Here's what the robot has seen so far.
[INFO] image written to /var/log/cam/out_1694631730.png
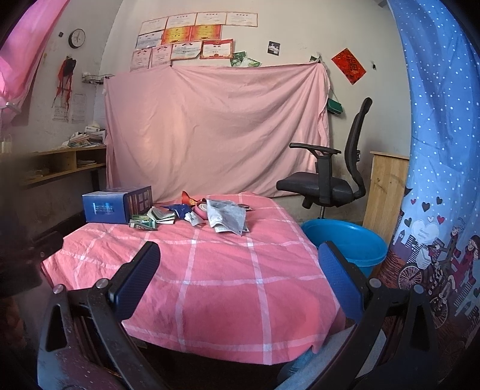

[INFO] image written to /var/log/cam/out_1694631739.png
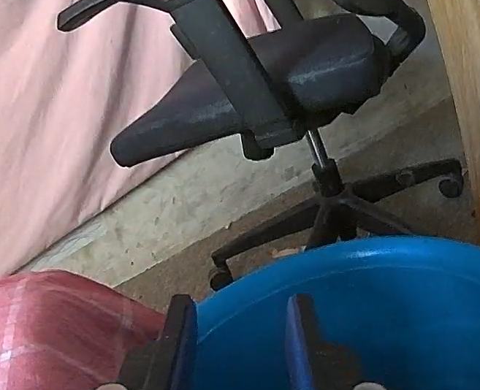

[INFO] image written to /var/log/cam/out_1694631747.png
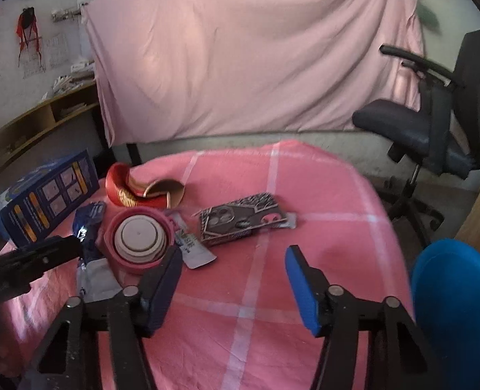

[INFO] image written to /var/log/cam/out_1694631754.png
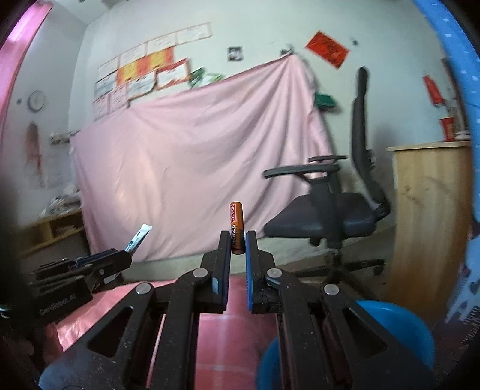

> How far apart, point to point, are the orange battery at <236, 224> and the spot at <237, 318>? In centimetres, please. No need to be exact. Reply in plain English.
20 cm or so.
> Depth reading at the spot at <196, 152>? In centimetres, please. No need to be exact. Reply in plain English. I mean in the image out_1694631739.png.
Looks like 123 cm.
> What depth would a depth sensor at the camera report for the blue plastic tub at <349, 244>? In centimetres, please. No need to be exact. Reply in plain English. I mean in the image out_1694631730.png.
Its depth is about 49 cm.
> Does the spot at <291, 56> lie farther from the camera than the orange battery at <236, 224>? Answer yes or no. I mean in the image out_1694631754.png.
yes
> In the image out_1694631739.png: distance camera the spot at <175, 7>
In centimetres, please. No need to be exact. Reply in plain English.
Approximately 47 cm.
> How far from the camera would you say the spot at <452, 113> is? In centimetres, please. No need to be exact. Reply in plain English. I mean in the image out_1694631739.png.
Maybe 129 cm.
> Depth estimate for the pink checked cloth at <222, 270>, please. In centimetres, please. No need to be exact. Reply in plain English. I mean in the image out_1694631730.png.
Roughly 25 cm from the viewpoint.
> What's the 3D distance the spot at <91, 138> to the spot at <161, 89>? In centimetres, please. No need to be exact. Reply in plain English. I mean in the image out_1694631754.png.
It's about 69 cm.
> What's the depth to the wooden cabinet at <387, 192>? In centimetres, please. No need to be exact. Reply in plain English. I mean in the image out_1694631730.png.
Depth: 64 cm.
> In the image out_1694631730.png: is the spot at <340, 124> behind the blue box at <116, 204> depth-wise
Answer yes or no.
yes
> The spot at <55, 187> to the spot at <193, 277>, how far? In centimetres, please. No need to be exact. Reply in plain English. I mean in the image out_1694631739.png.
About 43 cm apart.
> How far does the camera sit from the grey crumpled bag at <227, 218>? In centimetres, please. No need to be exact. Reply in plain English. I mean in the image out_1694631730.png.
That's 36 cm.
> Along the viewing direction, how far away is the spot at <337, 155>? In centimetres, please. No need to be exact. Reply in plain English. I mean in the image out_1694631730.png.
Roughly 138 cm from the viewpoint.
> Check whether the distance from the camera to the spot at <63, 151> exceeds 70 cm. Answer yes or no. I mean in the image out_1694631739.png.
yes
